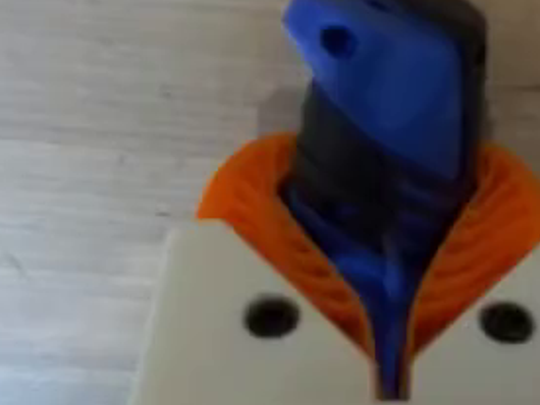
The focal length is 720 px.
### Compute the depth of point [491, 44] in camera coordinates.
17.8 centimeters.

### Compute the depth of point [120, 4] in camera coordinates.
18.4 centimeters.

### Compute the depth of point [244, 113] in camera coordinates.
19.8 centimeters.

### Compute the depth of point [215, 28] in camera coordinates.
18.5 centimeters.

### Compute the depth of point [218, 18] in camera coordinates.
18.3 centimeters.

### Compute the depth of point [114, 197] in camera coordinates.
21.9 centimeters.

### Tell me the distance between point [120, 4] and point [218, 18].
2.5 centimeters.

